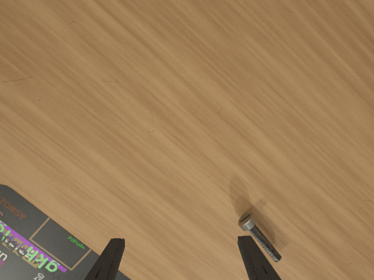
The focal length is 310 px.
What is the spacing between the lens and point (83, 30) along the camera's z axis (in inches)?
9.06

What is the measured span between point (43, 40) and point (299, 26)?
0.19 metres

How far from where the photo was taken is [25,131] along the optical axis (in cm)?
24.6

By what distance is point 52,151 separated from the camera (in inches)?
9.86

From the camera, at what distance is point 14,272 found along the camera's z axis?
27.4cm

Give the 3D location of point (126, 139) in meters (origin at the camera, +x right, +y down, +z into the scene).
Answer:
(-0.049, 0.000, 0.250)

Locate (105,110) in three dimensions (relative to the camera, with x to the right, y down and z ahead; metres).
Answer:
(-0.064, -0.023, 0.244)

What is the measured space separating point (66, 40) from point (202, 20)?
0.339 feet

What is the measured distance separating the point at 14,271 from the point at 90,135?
5.70 inches

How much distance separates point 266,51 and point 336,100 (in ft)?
0.23

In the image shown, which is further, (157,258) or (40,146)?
(157,258)

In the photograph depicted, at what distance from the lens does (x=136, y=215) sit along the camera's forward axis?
0.27m

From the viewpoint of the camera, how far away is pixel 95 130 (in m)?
0.25

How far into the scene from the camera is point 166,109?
245 mm

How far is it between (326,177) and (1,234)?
283mm

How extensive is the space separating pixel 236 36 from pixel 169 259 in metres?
0.20

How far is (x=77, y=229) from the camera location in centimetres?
26.7

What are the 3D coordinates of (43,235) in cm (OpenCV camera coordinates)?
(-12.4, 8.3, 26.7)

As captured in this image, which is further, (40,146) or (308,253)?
(308,253)

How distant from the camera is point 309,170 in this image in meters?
0.26
